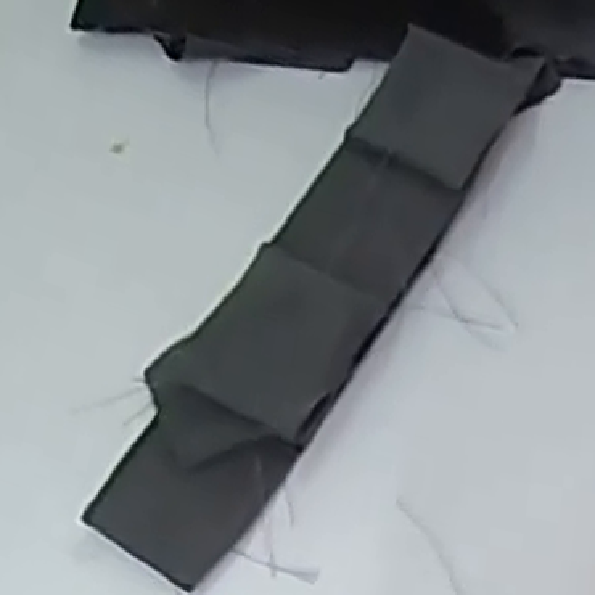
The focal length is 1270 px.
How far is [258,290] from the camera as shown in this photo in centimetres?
39.6

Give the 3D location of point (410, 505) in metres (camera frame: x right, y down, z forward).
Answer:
(0.034, 0.062, 0.381)

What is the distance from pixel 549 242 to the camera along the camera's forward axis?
1.376 feet

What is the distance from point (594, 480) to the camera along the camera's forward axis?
1.250ft

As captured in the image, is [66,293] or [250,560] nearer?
[250,560]

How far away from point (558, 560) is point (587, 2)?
205mm

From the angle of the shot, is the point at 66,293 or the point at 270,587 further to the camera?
the point at 66,293

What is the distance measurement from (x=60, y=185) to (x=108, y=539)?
0.135 m

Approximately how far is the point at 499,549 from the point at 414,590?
2.8cm

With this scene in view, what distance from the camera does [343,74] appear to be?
0.460 metres

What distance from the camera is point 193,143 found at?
46.1 centimetres

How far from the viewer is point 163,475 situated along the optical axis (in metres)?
0.387

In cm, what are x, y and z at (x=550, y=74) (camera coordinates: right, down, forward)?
(8.9, -7.8, 44.4)

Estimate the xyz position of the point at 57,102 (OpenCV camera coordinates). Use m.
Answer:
(-0.088, -0.072, 0.469)

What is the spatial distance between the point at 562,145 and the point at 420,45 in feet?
0.198

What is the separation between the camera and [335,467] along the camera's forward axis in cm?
38.6

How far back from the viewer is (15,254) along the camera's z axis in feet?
1.442

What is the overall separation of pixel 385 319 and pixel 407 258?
0.070 feet

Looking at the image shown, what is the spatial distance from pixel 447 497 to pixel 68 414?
0.122m

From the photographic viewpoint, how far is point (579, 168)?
1.408ft
